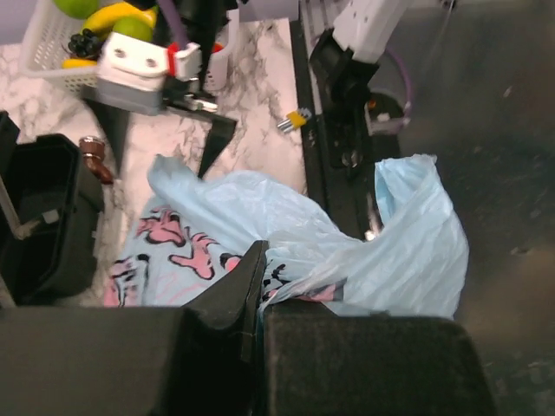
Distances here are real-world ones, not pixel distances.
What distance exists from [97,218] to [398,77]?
559mm

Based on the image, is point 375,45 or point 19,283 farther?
point 375,45

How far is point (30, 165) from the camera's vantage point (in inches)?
18.78

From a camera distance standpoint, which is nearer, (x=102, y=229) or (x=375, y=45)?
(x=375, y=45)

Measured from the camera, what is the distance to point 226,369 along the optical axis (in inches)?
2.12

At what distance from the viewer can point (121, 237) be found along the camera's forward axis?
50.8cm

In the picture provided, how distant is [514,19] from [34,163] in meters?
0.875

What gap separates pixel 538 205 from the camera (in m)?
0.489

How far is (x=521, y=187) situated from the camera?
19.78 inches

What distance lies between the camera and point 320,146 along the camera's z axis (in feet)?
1.827

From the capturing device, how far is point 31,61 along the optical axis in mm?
542

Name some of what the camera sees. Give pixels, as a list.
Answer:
- plastic bag (260, 208)

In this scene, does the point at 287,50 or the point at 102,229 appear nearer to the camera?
the point at 102,229

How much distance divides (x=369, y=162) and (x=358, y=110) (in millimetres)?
83

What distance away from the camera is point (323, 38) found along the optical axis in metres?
0.450

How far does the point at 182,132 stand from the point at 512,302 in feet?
1.821

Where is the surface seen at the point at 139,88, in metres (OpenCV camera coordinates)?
(-0.092, -0.081, 0.221)

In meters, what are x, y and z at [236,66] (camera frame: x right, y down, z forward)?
(-0.083, -0.278, 0.644)
